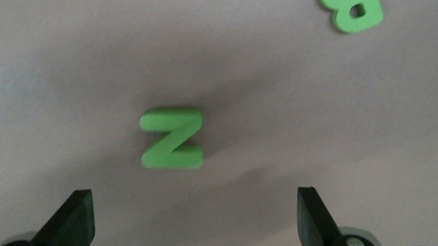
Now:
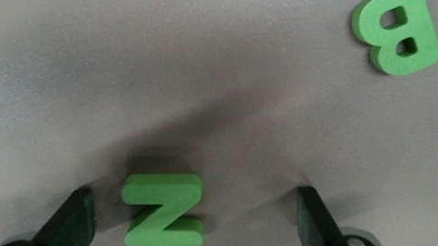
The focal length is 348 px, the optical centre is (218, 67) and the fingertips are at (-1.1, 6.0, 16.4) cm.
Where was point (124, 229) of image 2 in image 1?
[141, 151]
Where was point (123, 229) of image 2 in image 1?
[140, 151]
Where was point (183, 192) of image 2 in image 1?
[187, 121]
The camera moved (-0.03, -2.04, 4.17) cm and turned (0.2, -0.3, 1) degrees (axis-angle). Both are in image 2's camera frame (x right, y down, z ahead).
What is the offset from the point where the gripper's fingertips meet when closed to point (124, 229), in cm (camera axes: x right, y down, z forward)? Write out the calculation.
Match in image 1: (141, 151)
Lens distortion: small
Corrected for the turn = (141, 151) rotated by (-0.2, 0.3, -1) degrees = (144, 154)
Parallax in y = 154 - 229 = -75 px
Pixels from centre = 154 - 67 = 87 px
Depth = (focal length * move down - pixels from centre * move ahead) / parallax = (348 * (-2.04) - 87 * 4.17) / (-75) = (-709.92 - 362.79) / (-75) = -1072.71 / (-75) = 14.3 cm
Right of the camera = (x - centre x) * depth / focal length = (124 - 218) * 14.3 / 348 = -3.9 cm
Down from the camera = (y - centre y) * depth / focal length = (229 - 67) * 14.3 / 348 = 6.7 cm
From the fingertips = (right, down, depth) - fingertips = (-3.9, 6.7, 14.3) - (-1.1, 6.0, 16.4) = (-2.8, 0.7, -2.1) cm
Between the fingers? maybe
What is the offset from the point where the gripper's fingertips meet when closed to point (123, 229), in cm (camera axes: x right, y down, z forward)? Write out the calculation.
Match in image 1: (140, 151)
Lens distortion: small
Corrected for the turn = (140, 151) rotated by (-0.2, 0.3, -1) degrees = (143, 154)
Parallax in y = 154 - 229 = -75 px
Pixels from centre = 154 - 67 = 87 px
Depth = (focal length * move down - pixels from centre * move ahead) / parallax = (348 * (-2.04) - 87 * 4.17) / (-75) = (-709.92 - 362.79) / (-75) = -1072.71 / (-75) = 14.3 cm
Right of the camera = (x - centre x) * depth / focal length = (123 - 218) * 14.3 / 348 = -3.9 cm
Down from the camera = (y - centre y) * depth / focal length = (229 - 67) * 14.3 / 348 = 6.7 cm
From the fingertips = (right, down, depth) - fingertips = (-3.9, 6.7, 14.3) - (-1.1, 6.0, 16.4) = (-2.8, 0.7, -2.1) cm
Between the fingers? maybe
